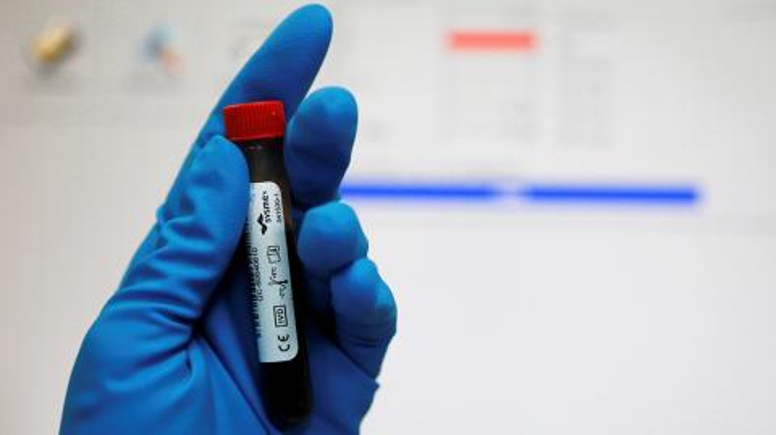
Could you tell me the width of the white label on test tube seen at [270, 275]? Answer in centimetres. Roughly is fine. Approximately 1 centimetre
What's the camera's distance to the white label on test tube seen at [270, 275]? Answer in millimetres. Approximately 225 millimetres
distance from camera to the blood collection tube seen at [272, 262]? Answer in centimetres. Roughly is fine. Approximately 22 centimetres
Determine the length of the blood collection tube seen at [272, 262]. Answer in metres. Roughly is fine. Approximately 0.08 metres
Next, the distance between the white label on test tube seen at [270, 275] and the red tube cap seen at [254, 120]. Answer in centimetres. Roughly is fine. Approximately 4 centimetres
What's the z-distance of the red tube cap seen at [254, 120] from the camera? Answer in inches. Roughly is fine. Approximately 9 inches
